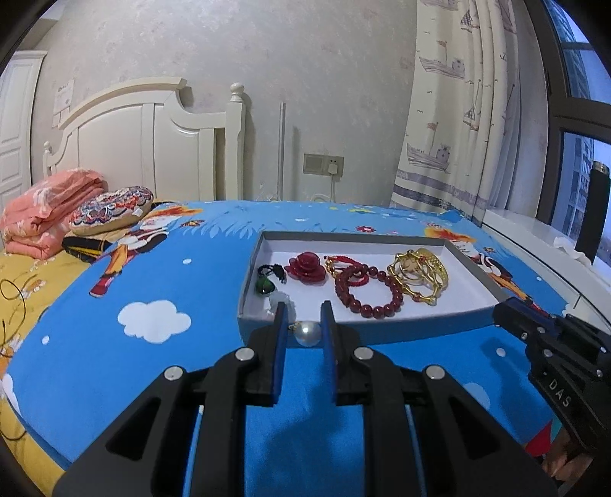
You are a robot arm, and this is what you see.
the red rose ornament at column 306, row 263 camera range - 25.9 cm
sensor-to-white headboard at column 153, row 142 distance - 84.6 cm
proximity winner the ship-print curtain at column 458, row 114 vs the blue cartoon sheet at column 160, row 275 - The blue cartoon sheet
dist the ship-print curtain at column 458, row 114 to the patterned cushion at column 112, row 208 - 119.6 cm
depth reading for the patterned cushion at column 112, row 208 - 57.8 cm
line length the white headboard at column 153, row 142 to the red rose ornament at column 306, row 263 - 105.8 cm
